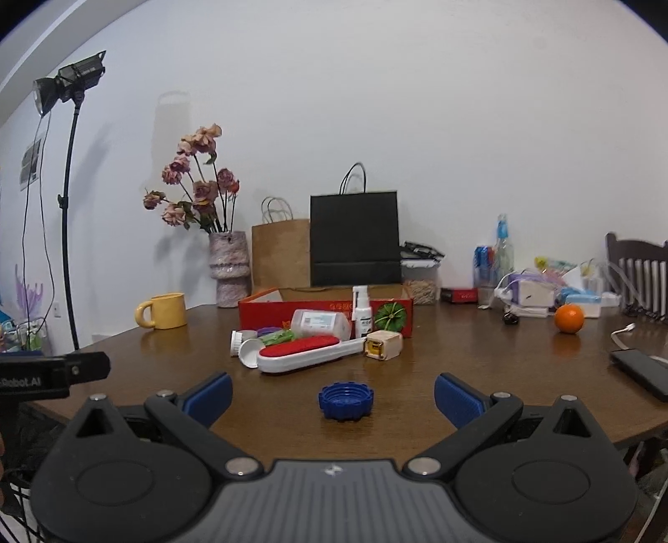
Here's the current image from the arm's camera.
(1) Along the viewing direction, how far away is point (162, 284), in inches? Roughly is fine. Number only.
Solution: 44
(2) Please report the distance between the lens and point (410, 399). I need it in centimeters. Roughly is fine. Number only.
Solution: 32
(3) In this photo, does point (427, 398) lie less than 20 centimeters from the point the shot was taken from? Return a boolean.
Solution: false
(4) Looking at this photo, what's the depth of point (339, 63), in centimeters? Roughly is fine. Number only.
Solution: 86
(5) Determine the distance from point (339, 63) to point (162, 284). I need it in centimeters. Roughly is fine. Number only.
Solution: 107
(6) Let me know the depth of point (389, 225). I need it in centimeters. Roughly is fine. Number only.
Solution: 83
